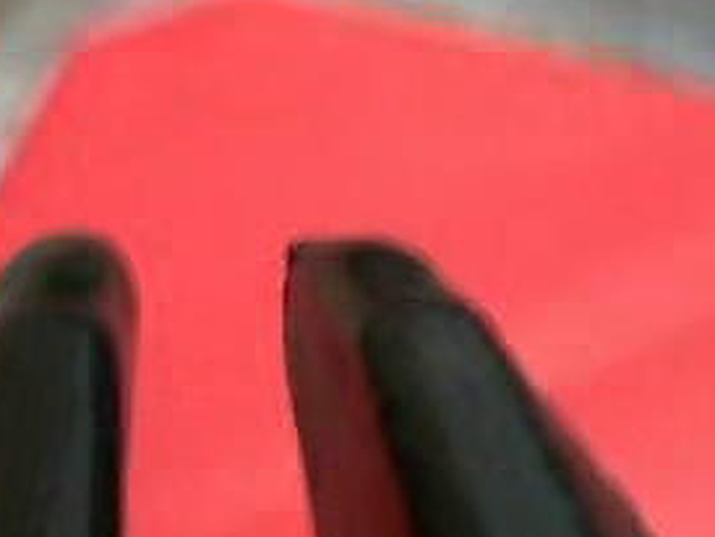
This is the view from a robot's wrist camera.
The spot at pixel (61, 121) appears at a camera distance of 24.4 cm.
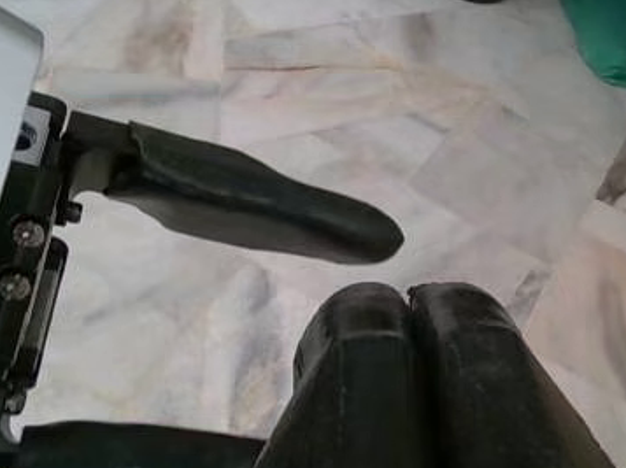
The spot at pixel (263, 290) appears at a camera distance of 111.4 cm.
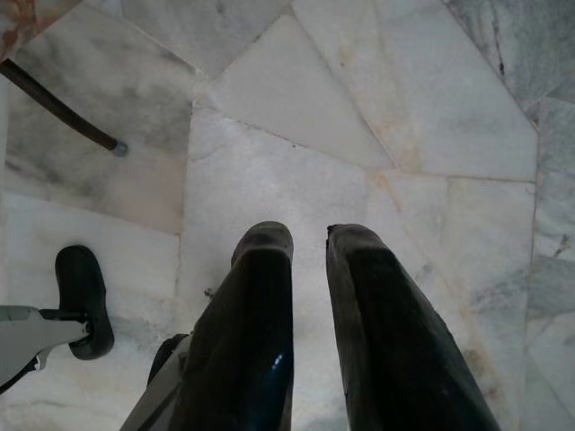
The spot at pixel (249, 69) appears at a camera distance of 64.2 cm.
